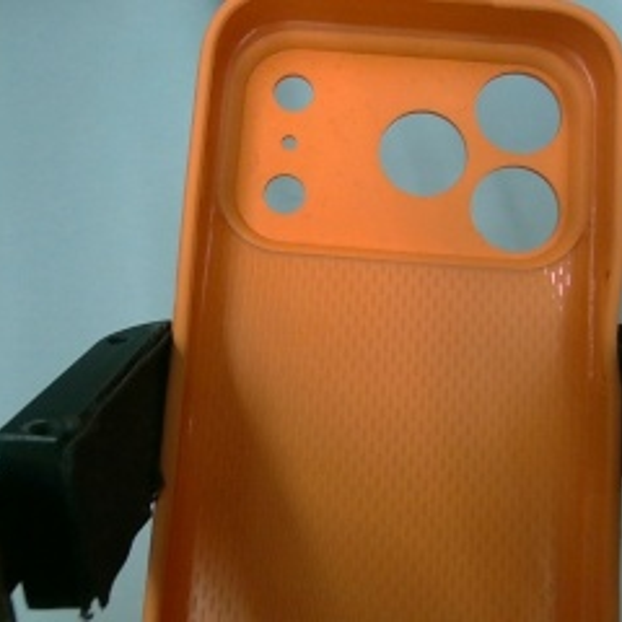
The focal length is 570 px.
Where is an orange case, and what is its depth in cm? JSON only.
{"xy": [392, 447], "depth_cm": 8.7}
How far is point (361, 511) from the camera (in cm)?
8.6
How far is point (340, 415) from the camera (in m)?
0.088
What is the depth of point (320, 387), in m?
0.089
